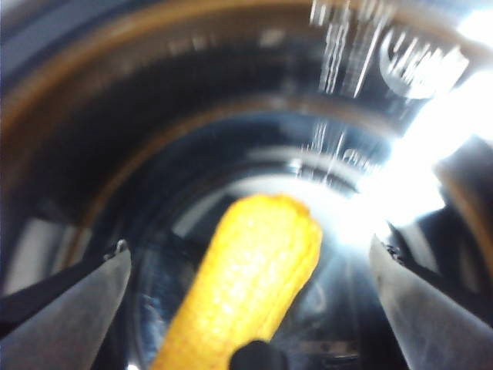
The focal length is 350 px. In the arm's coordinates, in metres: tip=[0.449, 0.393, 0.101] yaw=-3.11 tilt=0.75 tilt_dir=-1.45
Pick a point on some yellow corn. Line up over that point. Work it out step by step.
Yellow corn: at (253, 270)
Going straight down, the gripper lands at: (252, 250)
Gap right in the image ~ 0.002 m
Gap up in the image ~ -0.008 m
Image right, in the arm's axes = (cos(yaw), sin(yaw)) = (cos(-3.11), sin(-3.11)) = (-1.000, -0.032)
Image up, in the arm's axes = (-sin(yaw), cos(yaw)) = (0.032, -1.000)
Move = gap right * image right + gap up * image up = 0.002 * (-1.000, -0.032) + (-0.008) * (0.032, -1.000) = (-0.002, 0.008) m
Goal = tip + move = (0.449, 0.393) + (-0.002, 0.008) = (0.447, 0.401) m
Distance to move = sqrt((-0.002)**2 + 0.008**2) = 0.008 m
Lined up already (within 0.02 m)? 0.008 < 0.02, so yes
